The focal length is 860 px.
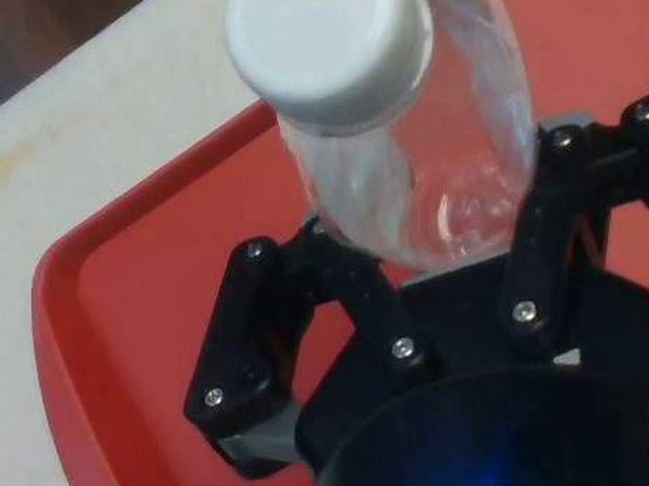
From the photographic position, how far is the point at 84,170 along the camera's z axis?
1.470ft

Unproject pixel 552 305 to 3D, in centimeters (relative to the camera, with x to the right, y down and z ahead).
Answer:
(3.7, 1.0, 14.1)

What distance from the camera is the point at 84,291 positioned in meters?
0.437

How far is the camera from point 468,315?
15.3cm

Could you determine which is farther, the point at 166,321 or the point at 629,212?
the point at 166,321

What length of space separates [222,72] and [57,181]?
0.339ft

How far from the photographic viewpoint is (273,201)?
422 millimetres

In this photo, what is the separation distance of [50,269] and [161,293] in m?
0.056

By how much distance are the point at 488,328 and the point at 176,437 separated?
297 millimetres

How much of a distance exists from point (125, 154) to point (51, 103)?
0.051 metres

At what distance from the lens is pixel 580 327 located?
5.61 inches

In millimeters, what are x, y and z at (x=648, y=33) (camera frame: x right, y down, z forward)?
(147, -95, 393)

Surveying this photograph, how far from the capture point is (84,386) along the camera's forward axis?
16.09 inches

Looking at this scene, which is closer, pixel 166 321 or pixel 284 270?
pixel 284 270

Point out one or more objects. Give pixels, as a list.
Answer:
- white cap (330, 28)

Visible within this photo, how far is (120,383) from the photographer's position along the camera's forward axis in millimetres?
423

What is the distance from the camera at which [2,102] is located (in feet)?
1.617

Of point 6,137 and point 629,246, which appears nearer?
point 629,246
